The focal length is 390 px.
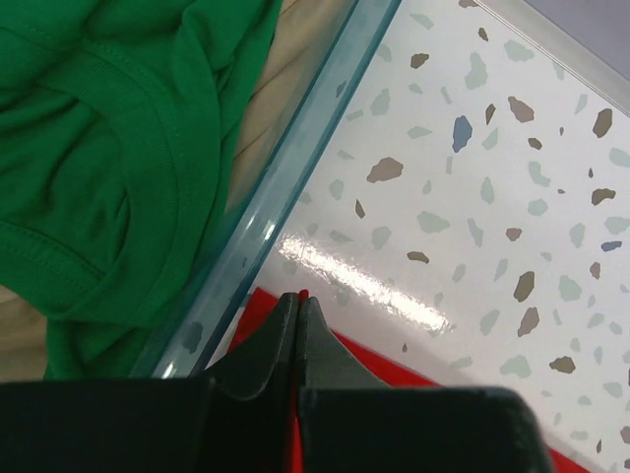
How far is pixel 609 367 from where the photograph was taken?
0.832ft

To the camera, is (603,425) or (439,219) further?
(603,425)

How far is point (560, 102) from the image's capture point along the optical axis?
239 millimetres

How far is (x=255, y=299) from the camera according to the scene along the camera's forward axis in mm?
206

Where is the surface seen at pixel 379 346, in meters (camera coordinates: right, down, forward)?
(0.034, 0.061, 0.221)

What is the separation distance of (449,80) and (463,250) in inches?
3.97

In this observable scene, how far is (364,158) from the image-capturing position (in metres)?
0.216

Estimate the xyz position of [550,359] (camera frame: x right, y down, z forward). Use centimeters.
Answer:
(14.8, 7.7, 24.4)

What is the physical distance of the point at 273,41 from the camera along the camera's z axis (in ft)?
0.492

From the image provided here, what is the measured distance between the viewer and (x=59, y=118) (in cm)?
13.8

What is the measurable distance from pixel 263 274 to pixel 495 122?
6.51 inches

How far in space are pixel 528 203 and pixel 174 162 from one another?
207mm

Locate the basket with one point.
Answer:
(296,168)

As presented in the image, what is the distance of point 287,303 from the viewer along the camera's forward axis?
132mm

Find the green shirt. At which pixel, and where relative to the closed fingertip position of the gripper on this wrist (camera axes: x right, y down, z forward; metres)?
(119, 159), offset (-0.065, -0.054, -0.010)

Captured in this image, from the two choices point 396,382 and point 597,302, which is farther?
point 597,302

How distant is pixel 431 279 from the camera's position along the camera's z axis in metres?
0.226

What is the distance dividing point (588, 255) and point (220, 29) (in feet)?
0.829

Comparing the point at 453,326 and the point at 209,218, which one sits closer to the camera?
the point at 209,218

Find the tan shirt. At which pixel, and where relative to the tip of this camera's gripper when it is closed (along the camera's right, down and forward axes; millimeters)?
(286, 80), offset (-6, -91, 11)
